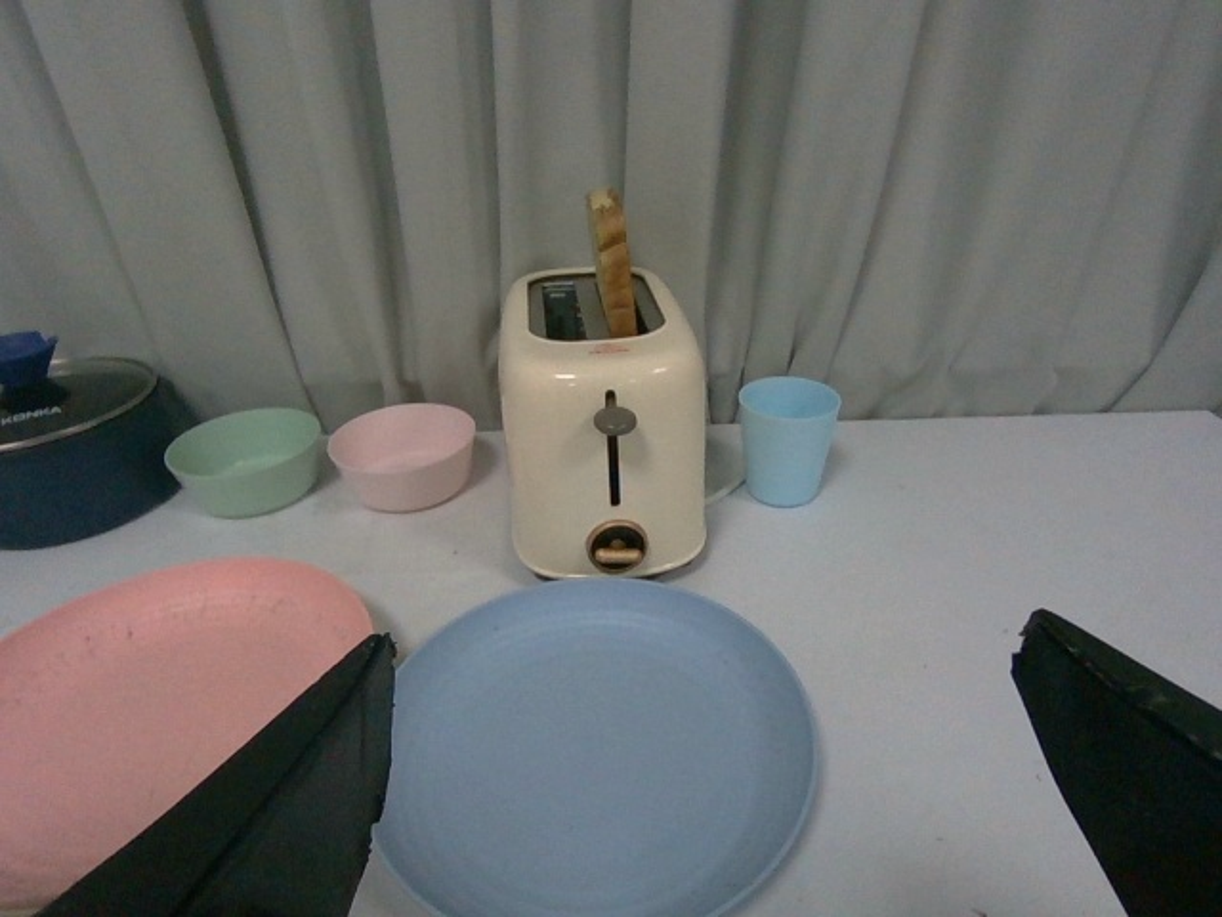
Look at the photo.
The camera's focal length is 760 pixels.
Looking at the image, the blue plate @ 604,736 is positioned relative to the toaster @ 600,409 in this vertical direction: down.
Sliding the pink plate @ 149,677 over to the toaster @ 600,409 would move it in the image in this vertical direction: up.
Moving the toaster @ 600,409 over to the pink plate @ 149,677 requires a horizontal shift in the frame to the left.
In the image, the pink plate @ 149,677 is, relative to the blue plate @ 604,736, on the left.
